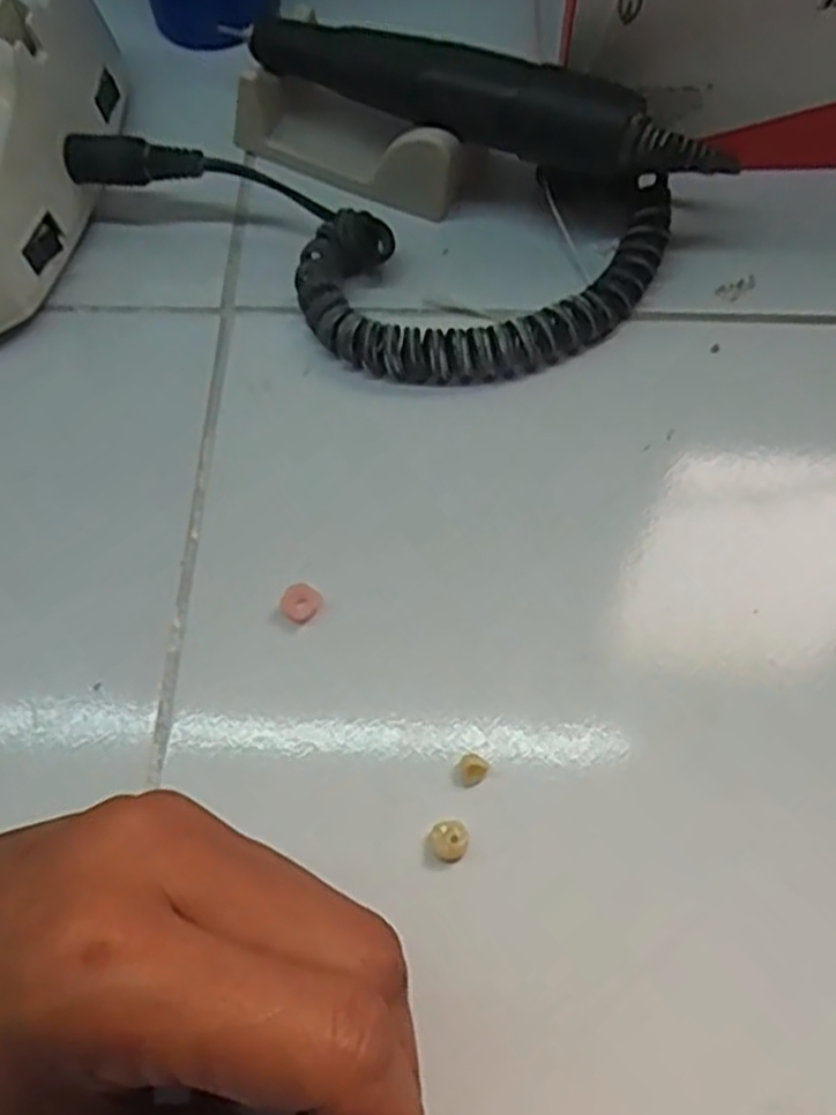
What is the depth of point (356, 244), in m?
0.279
